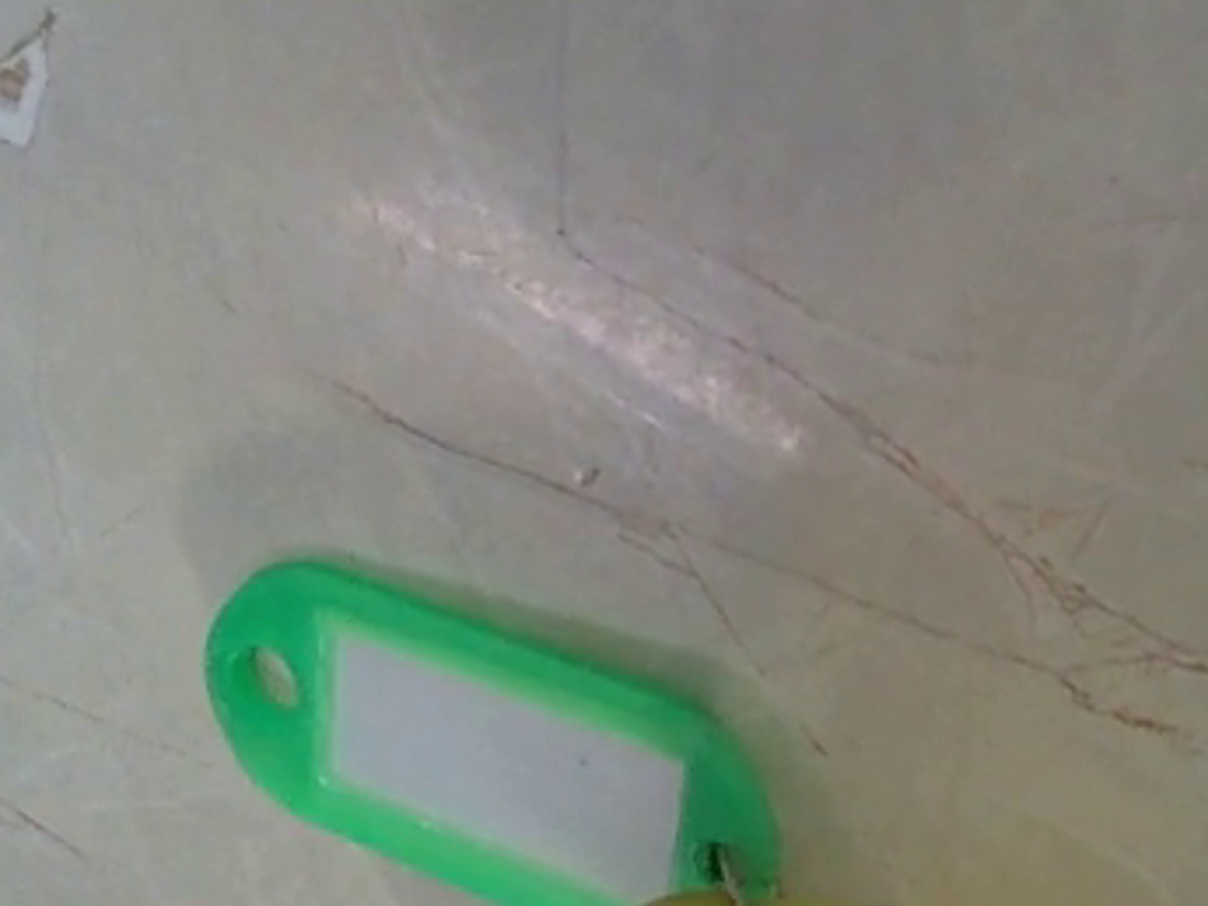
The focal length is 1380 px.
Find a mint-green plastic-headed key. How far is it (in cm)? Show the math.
Location: (523, 774)
Opposite edges: (207, 658), (774, 871)
Span in the image = sqrt((774 - 207)**2 + (871 - 658)**2) = 606 px
True span ~ 4.8 cm
Depth = focal length * true span / span in the image = 1380 * 4.8 / 606 = 10.9 cm
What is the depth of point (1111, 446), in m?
0.08
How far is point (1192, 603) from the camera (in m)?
0.08
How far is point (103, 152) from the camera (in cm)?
9.7
